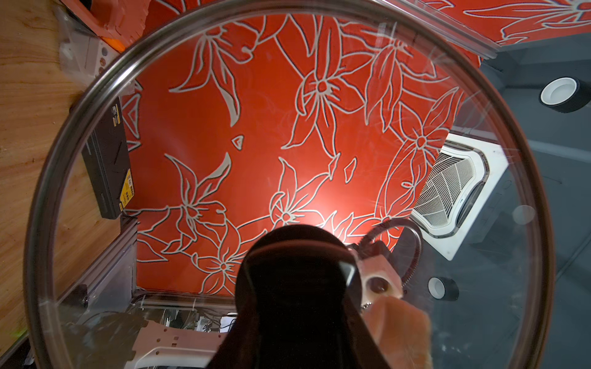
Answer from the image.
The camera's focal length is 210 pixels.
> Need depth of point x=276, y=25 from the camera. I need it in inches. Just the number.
20.5
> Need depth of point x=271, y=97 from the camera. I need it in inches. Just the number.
22.7
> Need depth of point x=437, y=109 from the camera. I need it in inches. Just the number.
26.2
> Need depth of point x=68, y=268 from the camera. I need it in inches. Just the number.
15.5
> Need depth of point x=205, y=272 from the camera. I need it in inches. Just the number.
29.1
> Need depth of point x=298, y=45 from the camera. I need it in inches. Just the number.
21.4
